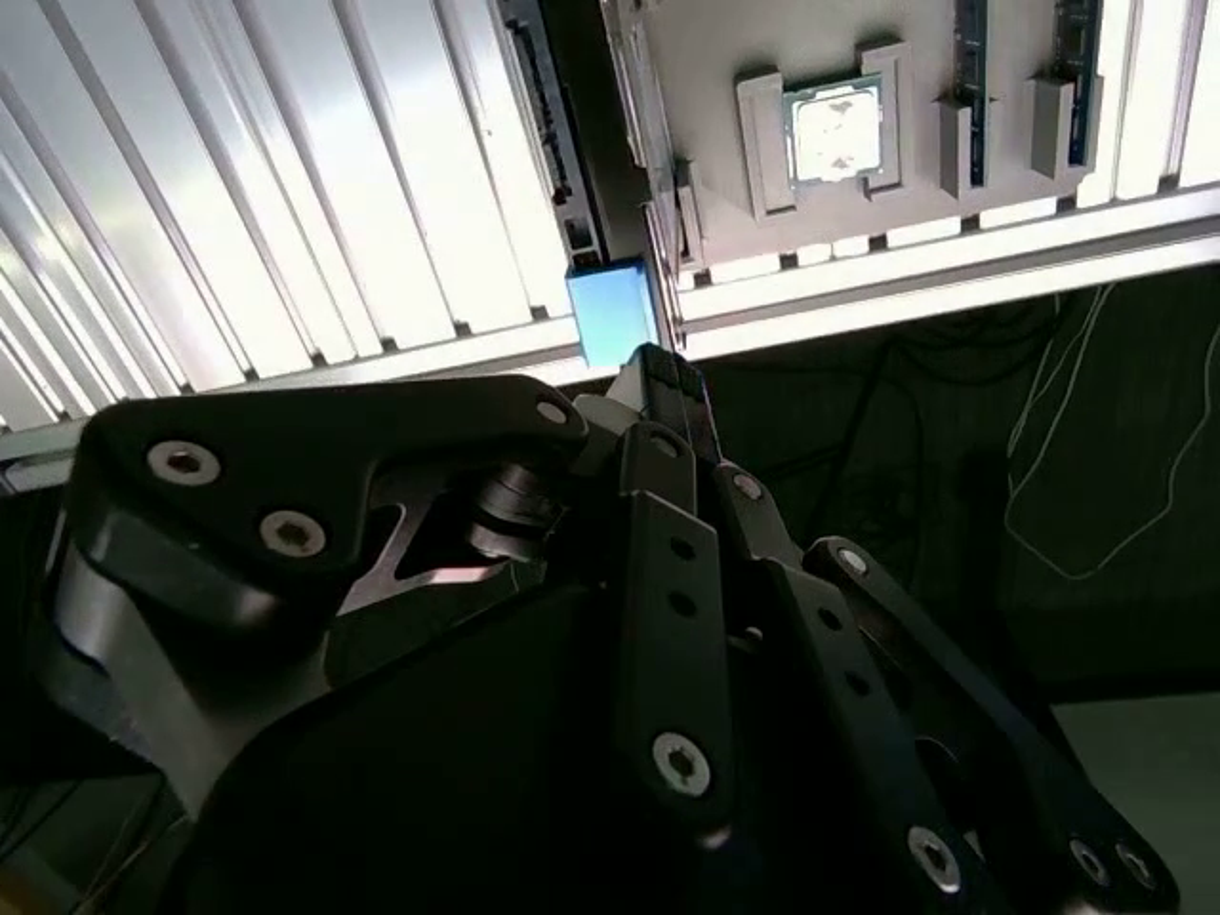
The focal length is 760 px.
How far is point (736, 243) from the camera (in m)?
0.335
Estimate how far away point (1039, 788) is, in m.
0.088
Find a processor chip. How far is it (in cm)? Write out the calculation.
Position in the image: (832, 122)
Edges: (831, 87), (838, 180)
Size in pixels = sqrt((838 - 831)^2 + (180 - 87)^2) = 93 px
Physical size ≈ 3.5 cm
Distance from the camera = focal length * physical size / size in pixels = 760 * 3.5 / 93 = 28.6 cm
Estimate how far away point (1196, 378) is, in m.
1.266
